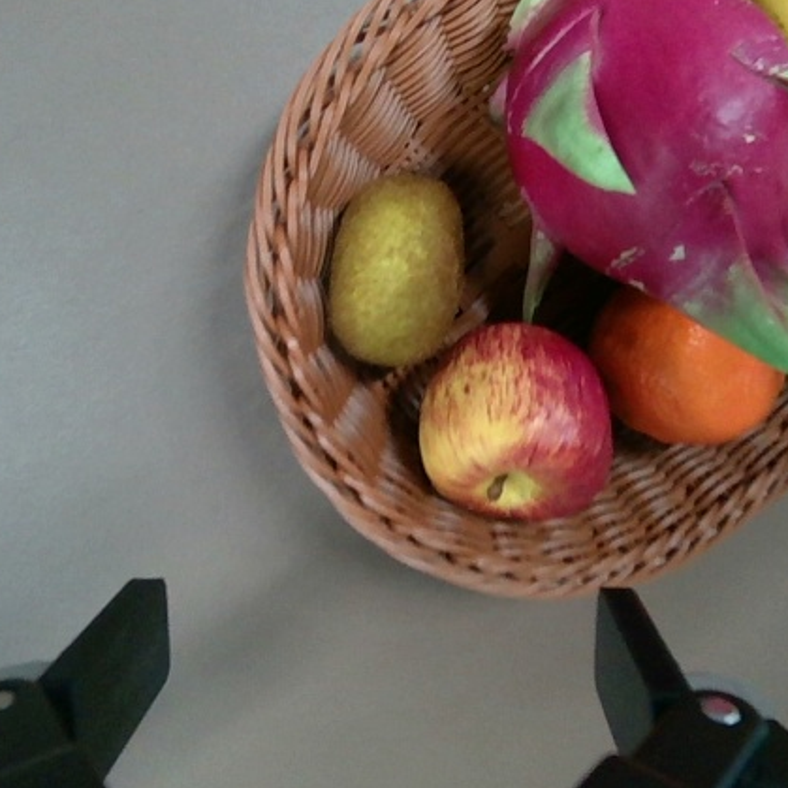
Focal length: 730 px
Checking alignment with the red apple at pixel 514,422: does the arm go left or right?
right
